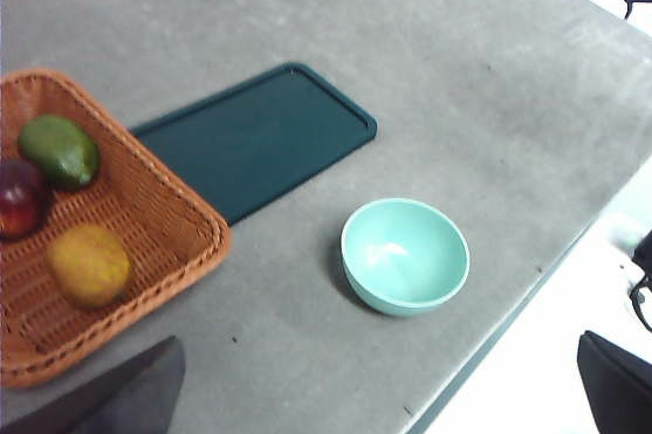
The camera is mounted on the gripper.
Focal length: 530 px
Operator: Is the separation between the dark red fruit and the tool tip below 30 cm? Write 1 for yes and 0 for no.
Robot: 0
